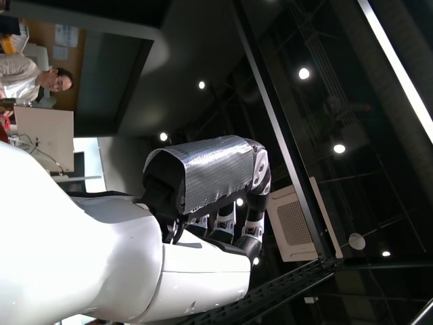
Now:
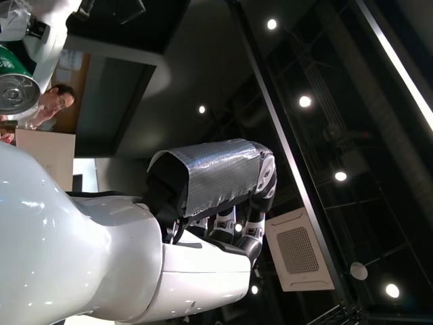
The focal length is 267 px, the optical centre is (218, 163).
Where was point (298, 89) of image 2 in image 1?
[298, 61]
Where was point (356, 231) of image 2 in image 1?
[355, 203]
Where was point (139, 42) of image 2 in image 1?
[135, 15]
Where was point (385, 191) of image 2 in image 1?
[384, 164]
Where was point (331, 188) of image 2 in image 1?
[331, 161]
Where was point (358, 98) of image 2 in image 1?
[359, 69]
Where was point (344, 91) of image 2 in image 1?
[345, 62]
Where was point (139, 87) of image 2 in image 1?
[137, 64]
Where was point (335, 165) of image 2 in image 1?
[336, 138]
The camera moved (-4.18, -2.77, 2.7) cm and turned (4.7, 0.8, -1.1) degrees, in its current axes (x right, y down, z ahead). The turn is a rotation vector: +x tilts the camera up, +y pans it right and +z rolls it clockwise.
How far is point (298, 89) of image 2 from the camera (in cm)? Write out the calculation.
Match in image 1: (298, 61)
Lens distortion: small
Without the rotation = (298, 61) rotated by (-4.7, -0.8, 1.1) degrees = (294, 87)
Disparity in x = 294 - 298 = -4 px, too small to triangulate
Depth by eye ≈ 346.6 cm
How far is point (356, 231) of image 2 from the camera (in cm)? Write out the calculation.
Match in image 1: (355, 203)
Lens distortion: small
Without the rotation = (355, 203) rotated by (-4.7, -0.8, 1.1) degrees = (351, 228)
Disparity in x = 351 - 356 = -5 px, too small to triangulate
Depth by eye ≈ 297.0 cm
